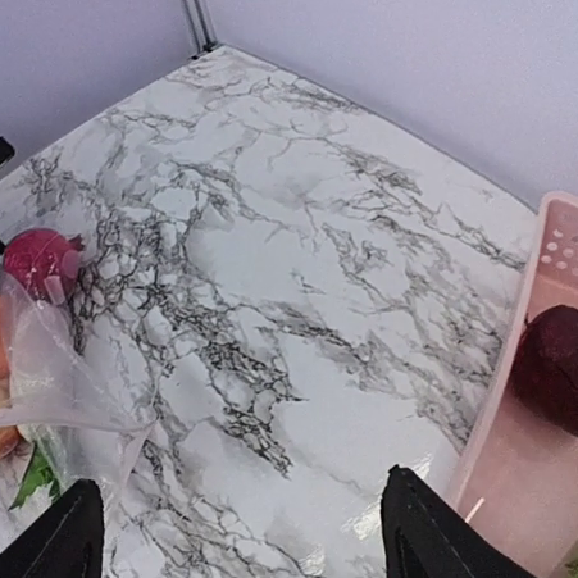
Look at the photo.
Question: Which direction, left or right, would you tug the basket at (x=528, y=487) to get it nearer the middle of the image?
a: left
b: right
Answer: a

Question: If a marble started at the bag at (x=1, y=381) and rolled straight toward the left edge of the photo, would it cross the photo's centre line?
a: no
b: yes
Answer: a

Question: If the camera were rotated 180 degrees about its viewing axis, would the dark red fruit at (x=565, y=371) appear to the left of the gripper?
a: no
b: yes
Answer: b

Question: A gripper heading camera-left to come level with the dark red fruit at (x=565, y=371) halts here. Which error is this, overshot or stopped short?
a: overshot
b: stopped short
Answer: a

